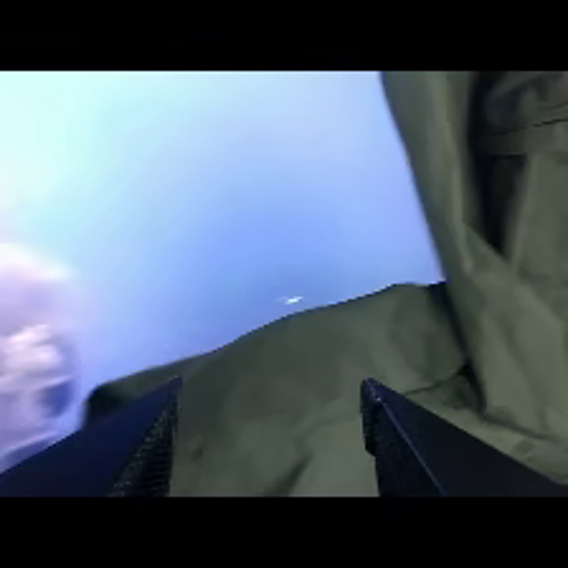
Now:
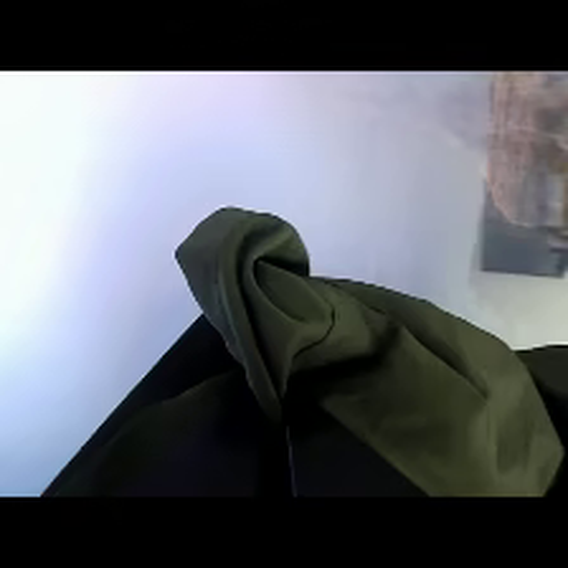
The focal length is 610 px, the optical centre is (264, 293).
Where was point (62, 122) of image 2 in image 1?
out of view
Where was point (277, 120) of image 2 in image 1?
out of view
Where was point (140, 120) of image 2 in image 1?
out of view
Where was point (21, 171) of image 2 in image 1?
out of view
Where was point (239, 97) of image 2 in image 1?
out of view
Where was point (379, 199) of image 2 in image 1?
out of view
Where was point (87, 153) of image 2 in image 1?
out of view
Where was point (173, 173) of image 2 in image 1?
out of view
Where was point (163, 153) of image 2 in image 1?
out of view
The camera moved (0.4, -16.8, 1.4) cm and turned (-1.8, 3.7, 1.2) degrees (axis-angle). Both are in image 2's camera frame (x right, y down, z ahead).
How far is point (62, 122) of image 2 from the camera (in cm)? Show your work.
Match in image 1: out of view, so can't triangulate
Estimated depth: about 21.4 cm
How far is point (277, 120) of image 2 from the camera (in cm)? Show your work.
Match in image 1: out of view, so can't triangulate
Estimated depth: about 28.0 cm
